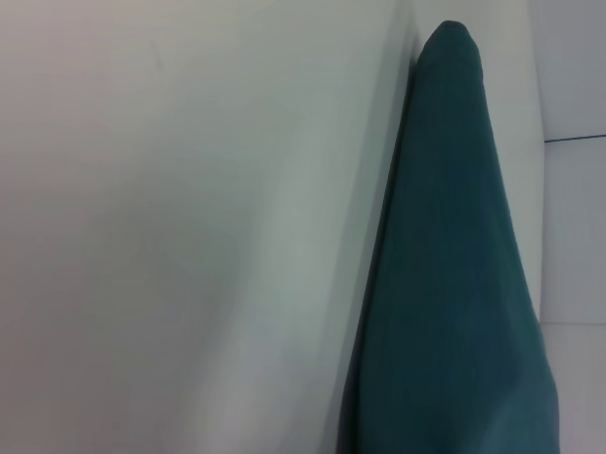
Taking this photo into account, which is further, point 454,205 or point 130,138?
point 454,205

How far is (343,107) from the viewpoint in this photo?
22.0cm

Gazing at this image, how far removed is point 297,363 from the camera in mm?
177

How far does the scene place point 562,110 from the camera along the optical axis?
1.079 m

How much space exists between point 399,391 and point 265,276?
7.7 cm

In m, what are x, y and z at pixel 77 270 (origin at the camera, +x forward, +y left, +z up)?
(0.104, 0.039, -0.008)

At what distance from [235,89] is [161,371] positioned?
2.85 inches

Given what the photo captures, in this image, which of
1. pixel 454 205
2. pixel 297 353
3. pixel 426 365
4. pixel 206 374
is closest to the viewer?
pixel 206 374

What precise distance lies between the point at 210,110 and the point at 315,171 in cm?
6.0

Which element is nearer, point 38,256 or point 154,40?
point 38,256

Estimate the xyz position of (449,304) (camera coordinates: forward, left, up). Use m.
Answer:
(0.222, -0.054, -0.029)

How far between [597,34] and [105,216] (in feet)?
3.332

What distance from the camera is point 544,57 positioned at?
0.998m

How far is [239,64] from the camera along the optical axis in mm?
155

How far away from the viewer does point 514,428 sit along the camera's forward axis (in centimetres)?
21.1

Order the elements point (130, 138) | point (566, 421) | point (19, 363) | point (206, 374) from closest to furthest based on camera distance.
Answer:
1. point (19, 363)
2. point (130, 138)
3. point (206, 374)
4. point (566, 421)

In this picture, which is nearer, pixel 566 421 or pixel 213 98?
pixel 213 98

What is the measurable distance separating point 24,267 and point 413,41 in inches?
10.51

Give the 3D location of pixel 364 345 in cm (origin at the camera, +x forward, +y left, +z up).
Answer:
(22.6, -2.3, -4.5)

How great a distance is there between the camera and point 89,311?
106 millimetres

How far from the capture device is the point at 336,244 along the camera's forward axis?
0.209 metres

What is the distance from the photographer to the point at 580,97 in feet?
3.437

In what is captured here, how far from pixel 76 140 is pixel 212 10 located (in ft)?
0.190
